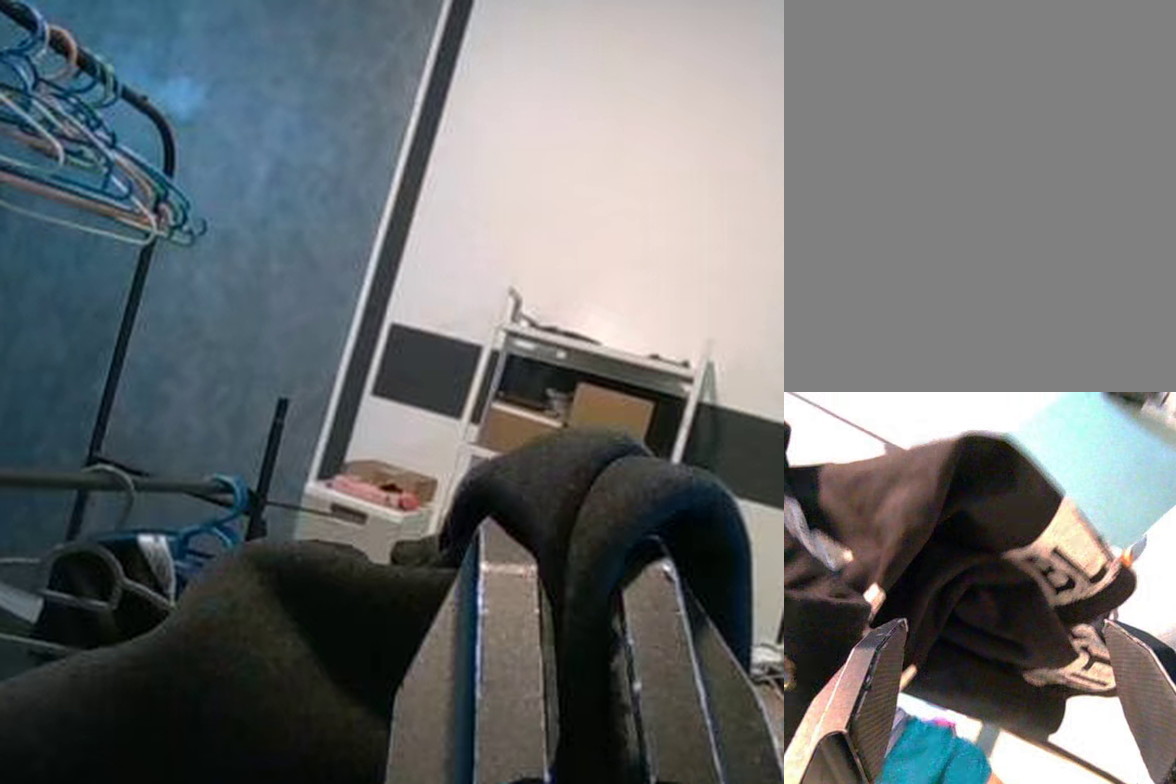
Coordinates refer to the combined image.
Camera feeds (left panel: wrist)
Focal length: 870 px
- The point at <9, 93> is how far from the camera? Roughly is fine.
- It's 1.03 m away.
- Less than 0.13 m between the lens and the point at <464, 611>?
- Yep
